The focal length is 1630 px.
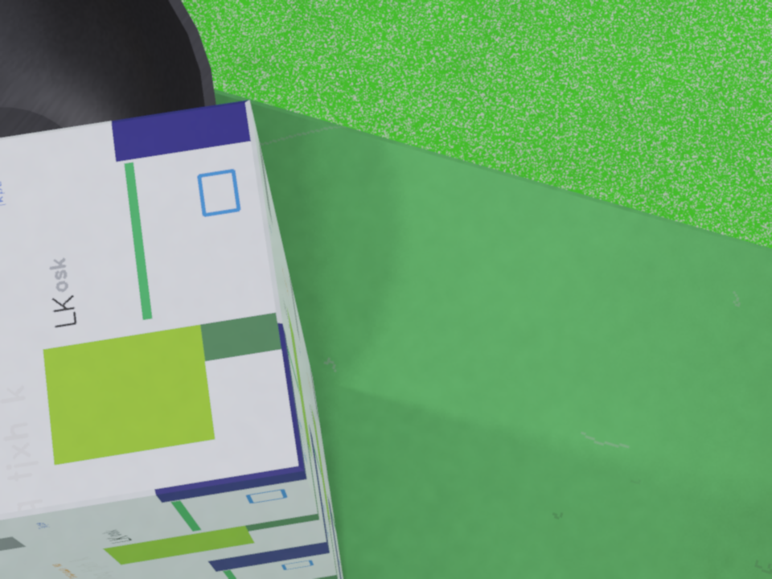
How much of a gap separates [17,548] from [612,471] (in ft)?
0.686

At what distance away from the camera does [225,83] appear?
1372 mm

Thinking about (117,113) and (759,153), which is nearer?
(117,113)

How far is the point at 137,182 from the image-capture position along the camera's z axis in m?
0.278

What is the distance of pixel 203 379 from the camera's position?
26.7 centimetres

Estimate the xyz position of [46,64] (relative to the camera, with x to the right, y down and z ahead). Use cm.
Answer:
(-10.0, -6.6, 48.2)

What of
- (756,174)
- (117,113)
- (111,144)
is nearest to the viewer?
(111,144)

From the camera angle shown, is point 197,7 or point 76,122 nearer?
point 76,122

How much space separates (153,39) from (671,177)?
93.2cm

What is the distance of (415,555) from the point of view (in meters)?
0.444

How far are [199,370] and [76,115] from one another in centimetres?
23.1

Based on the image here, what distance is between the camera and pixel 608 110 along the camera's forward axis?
1359 millimetres

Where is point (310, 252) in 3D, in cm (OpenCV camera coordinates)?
(-2.2, -1.1, 47.2)

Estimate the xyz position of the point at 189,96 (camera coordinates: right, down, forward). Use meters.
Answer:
(-0.054, -0.053, 0.448)

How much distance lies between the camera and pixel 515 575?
1.449 ft

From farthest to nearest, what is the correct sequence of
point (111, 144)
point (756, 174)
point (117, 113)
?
point (756, 174) → point (117, 113) → point (111, 144)

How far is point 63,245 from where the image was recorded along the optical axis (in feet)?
0.900

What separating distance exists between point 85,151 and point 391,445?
0.636 feet

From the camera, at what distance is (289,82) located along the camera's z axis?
137.2cm

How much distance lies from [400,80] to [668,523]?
0.958 m

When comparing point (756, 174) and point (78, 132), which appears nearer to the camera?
point (78, 132)

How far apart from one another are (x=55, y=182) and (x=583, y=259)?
223mm

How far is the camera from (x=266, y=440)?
0.263m
